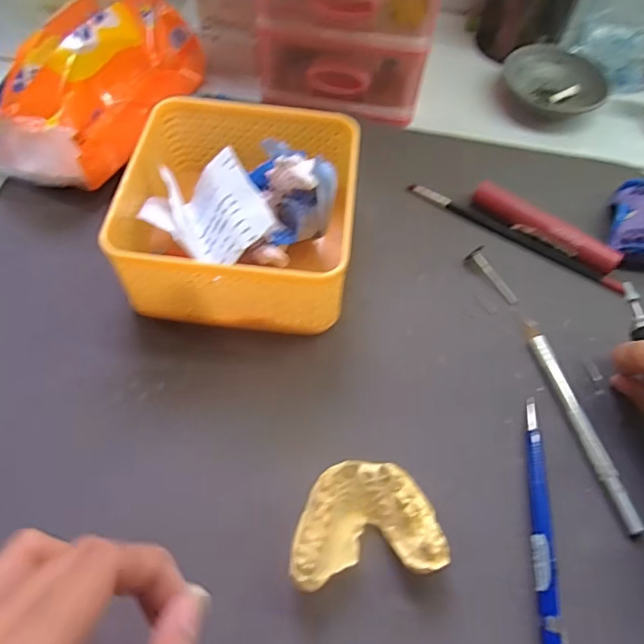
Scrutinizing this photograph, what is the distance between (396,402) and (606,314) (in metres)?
0.16

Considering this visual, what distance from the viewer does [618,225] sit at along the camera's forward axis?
1.135 ft

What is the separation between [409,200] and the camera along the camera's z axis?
14.43 inches

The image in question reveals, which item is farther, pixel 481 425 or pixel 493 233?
pixel 493 233

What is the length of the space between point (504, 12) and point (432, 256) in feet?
0.89

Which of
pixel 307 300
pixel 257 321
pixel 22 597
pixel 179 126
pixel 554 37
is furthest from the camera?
pixel 554 37

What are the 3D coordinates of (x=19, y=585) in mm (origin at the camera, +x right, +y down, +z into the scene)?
(-98, 86, 160)

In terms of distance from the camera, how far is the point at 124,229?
27.7cm

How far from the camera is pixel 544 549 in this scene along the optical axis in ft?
0.80

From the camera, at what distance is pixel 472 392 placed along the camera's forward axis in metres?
0.29

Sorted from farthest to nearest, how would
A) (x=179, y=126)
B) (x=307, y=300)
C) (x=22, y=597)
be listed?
(x=179, y=126), (x=307, y=300), (x=22, y=597)

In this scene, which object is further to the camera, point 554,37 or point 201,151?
point 554,37

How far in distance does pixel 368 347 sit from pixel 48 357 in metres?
0.20

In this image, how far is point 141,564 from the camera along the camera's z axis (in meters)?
0.17

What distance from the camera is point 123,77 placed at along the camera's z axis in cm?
36.9

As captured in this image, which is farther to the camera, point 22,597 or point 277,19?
point 277,19

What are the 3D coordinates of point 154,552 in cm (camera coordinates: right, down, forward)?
(-6.0, 8.2, 17.7)

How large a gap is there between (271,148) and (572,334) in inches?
8.94

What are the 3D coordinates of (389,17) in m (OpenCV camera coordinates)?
(0.047, -0.213, 0.346)

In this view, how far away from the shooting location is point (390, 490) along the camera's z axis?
0.799 feet

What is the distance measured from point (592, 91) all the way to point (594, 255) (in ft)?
0.60

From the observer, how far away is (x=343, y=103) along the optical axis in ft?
1.37

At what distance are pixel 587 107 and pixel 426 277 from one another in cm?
23.1
